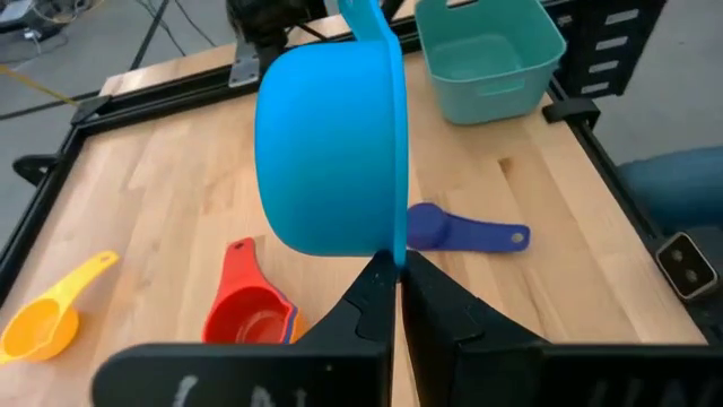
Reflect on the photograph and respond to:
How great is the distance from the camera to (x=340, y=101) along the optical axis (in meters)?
0.099

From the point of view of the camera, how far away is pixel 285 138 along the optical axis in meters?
0.101

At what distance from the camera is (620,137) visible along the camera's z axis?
133.7 centimetres

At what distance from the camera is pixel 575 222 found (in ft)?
1.166

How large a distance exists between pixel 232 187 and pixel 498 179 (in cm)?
33.4

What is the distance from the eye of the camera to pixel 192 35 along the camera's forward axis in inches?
104.01

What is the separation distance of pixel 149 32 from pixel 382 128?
334.4cm

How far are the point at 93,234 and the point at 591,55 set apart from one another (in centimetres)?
79.4

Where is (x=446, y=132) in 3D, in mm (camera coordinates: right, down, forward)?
(103, -92, 458)

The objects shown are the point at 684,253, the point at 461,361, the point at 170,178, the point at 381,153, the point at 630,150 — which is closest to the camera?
the point at 461,361

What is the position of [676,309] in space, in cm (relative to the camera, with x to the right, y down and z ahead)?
(25.4, 8.3, 29.5)

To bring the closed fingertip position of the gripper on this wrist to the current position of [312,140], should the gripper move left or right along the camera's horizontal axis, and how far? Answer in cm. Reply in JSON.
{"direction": "left", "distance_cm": 2.4}

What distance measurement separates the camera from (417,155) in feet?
1.467

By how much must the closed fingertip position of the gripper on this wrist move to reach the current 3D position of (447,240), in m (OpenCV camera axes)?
(0.074, 0.015, 0.261)

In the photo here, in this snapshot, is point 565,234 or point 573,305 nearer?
point 573,305

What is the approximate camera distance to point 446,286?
7.9 cm

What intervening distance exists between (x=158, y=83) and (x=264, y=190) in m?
0.665

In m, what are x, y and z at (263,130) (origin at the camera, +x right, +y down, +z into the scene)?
(-0.029, -0.022, 0.104)

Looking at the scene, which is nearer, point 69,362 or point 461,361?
point 461,361

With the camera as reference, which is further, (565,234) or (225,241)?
(225,241)

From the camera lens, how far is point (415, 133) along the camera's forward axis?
468 millimetres

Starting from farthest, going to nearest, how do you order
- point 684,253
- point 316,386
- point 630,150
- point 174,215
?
point 630,150
point 174,215
point 684,253
point 316,386

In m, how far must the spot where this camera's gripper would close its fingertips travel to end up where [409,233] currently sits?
0.265

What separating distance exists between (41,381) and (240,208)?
0.882ft

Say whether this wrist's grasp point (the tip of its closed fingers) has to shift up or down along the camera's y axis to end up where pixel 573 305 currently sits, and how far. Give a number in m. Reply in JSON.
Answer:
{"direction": "down", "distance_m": 0.066}

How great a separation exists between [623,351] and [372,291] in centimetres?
4.8

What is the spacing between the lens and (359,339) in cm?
5.8
